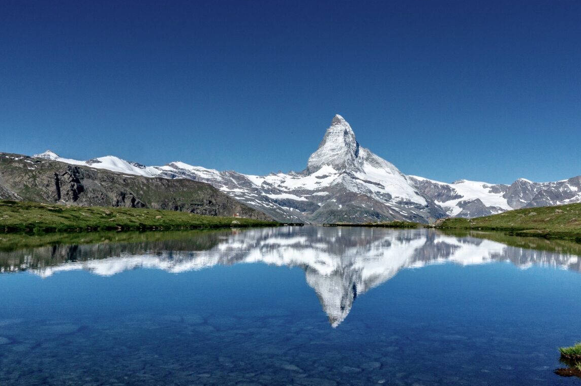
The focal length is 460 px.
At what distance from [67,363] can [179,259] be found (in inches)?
2019

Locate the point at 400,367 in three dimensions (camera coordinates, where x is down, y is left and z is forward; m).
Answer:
(8.81, -5.60, 22.73)

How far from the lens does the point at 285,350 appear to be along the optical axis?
26103 mm

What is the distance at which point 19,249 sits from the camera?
81903mm

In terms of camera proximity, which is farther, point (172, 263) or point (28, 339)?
point (172, 263)

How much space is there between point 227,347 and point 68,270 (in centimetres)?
3870

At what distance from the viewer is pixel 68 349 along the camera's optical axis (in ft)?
85.1

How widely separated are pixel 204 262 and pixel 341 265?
69.8ft

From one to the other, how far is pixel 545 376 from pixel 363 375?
8.72m

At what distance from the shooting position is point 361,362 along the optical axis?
23645 millimetres

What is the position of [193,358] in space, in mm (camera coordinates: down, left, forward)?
(8653, 4894, 24404)

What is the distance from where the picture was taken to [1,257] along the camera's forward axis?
69061mm

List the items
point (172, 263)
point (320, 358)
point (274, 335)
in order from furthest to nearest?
1. point (172, 263)
2. point (274, 335)
3. point (320, 358)

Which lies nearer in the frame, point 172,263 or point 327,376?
point 327,376

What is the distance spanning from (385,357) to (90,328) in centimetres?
1893

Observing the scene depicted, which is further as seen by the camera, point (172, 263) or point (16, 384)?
point (172, 263)

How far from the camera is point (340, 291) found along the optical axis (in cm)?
4629

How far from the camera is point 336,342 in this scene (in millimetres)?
27479

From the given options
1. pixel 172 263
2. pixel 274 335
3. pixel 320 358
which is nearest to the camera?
pixel 320 358

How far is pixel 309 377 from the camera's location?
844 inches

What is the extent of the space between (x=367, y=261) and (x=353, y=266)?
970 centimetres

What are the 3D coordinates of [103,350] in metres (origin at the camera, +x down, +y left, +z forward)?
(8.54, 9.91, 25.71)

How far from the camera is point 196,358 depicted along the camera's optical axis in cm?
2441
